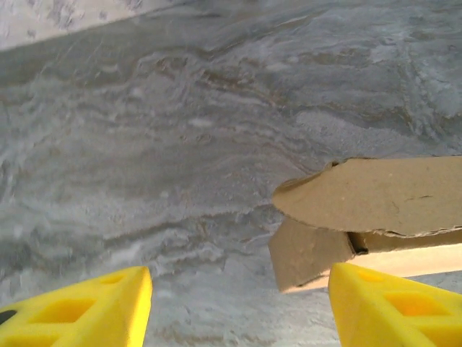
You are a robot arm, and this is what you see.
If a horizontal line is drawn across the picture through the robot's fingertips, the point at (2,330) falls below it.
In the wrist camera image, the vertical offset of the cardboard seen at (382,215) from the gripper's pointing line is 2 mm up.
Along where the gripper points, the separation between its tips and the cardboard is 36 mm.
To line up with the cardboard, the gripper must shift right.
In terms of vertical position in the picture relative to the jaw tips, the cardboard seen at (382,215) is further up.
